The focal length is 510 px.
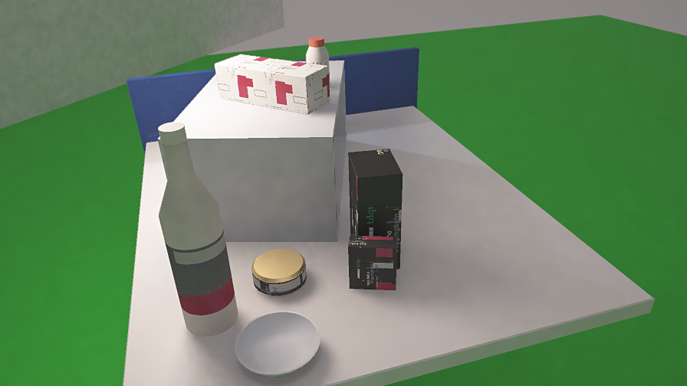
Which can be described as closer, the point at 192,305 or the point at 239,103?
the point at 192,305

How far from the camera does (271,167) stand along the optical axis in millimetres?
836

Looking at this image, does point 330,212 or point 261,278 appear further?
point 330,212

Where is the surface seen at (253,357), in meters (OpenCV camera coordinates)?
(-0.119, 0.217, 0.672)

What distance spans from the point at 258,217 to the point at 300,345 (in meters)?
0.271

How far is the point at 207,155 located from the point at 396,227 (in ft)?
1.078

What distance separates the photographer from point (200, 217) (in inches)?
24.77

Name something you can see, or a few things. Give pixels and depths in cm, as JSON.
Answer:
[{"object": "box", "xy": [274, 83], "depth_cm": 90.0}, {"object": "can", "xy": [279, 272], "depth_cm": 78.0}, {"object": "bowl", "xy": [277, 343], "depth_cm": 69.4}, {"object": "bottle", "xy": [195, 241], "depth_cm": 63.7}]

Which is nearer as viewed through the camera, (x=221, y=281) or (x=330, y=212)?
(x=221, y=281)

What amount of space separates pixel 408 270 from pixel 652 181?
218.6 centimetres

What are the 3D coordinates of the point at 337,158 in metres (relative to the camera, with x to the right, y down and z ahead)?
(-0.013, -0.078, 1.163)

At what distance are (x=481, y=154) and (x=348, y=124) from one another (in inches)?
63.78

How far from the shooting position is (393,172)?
0.748 metres

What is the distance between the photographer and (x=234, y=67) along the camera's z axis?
0.930 m

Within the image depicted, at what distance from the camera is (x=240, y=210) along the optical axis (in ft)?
2.889

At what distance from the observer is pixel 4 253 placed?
213.7 cm

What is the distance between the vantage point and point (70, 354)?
1633 millimetres

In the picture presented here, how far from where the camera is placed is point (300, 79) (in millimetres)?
866
